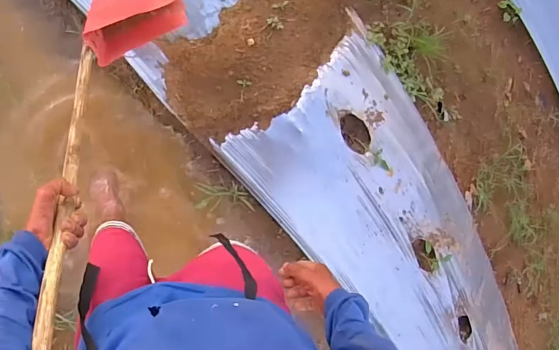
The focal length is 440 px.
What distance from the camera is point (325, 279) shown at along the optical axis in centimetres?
66.7

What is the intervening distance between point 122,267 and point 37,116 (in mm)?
660

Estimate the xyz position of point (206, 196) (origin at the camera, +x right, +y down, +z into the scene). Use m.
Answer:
(-0.213, 0.064, 1.259)

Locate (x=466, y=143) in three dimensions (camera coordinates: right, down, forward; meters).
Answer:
(0.743, -0.150, 1.591)

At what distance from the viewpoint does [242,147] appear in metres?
1.180

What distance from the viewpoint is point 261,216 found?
4.251 ft

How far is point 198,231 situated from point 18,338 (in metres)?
0.907

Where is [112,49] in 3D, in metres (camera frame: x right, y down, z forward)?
(-0.357, -0.299, 0.919)

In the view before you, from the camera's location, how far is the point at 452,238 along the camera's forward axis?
54.40 inches

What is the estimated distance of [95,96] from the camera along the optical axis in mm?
1124

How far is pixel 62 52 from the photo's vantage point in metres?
1.093

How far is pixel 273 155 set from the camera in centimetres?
119.0

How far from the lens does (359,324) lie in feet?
1.877

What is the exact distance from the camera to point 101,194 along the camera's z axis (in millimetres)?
1140
